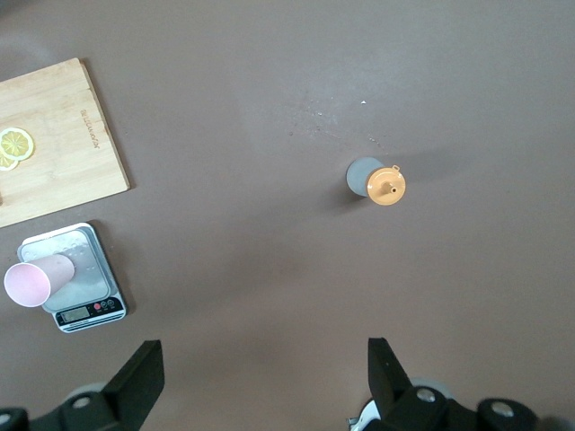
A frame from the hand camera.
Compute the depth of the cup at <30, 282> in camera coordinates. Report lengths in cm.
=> That's 55.3 centimetres.
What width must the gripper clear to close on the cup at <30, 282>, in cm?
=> Somewhere near 6.9 centimetres.
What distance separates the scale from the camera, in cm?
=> It's about 67.0 centimetres away.
